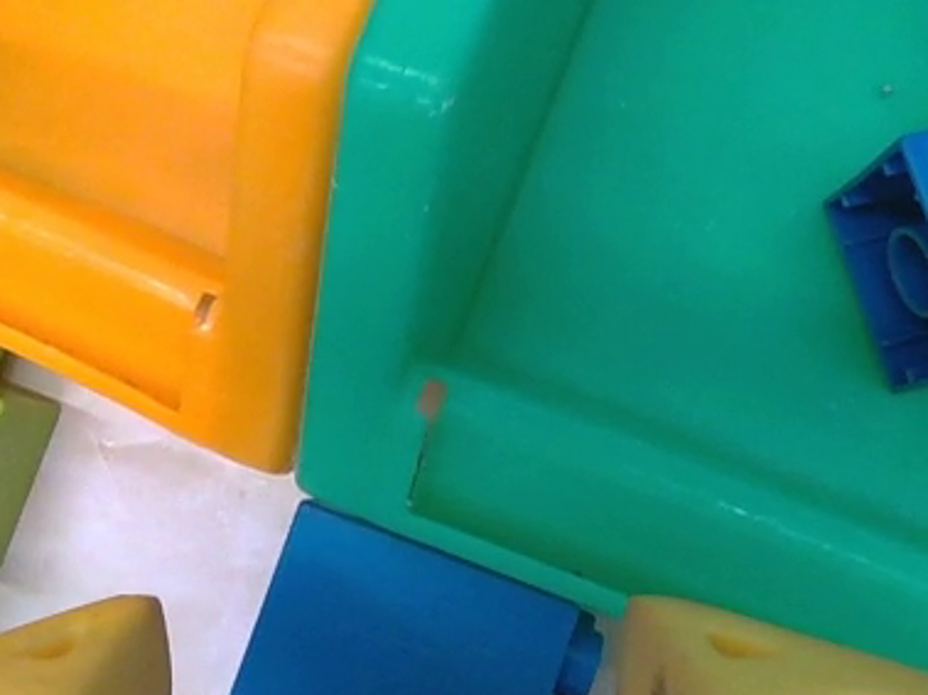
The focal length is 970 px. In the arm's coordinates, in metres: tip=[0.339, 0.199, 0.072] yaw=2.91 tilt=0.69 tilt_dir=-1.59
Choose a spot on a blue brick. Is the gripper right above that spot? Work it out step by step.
Blue brick: pixel (394, 681)
Going straight down, the gripper lands at: (432, 611)
Offset right in the image ≈ -0.005 m
Offset up in the image ≈ -0.008 m
Image right, in the arm's axes = (cos(yaw), sin(yaw)) = (cos(2.91), sin(2.91)) = (-0.973, 0.230)
Image up, in the arm's axes = (-sin(yaw), cos(yaw)) = (-0.230, -0.973)
Move = offset right × image right + offset up × image up = -0.005 × (-0.973, 0.230) + (-0.008) × (-0.230, -0.973) = (0.007, 0.007) m
Goal = tip + move = (0.339, 0.199) + (0.007, 0.007) = (0.346, 0.206) m
Length of the move = √(0.007² + 0.007²) = 0.010 m
Lined up (within 0.02 m)? 0.010 < 0.02, so yes
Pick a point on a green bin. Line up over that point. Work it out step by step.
Green bin: pixel (413, 173)
Going straight down, the gripper lands at: (432, 611)
Offset right in the image ≈ 0.004 m
Offset up in the image ≈ 0.045 m
Image right, in the arm's axes = (cos(yaw), sin(yaw)) = (cos(2.91), sin(2.91)) = (-0.973, 0.230)
Image up, in the arm's axes = (-sin(yaw), cos(yaw)) = (-0.230, -0.973)
Move = offset right × image right + offset up × image up = 0.004 × (-0.973, 0.230) + 0.045 × (-0.230, -0.973) = (-0.014, -0.043) m
Goal = tip + move = (0.339, 0.199) + (-0.014, -0.043) = (0.325, 0.156) m
Length of the move = √((-0.014)² + (-0.043)²) = 0.045 m
Lined up already (within 0.02 m)? 0.045 ≥ 0.02, so no
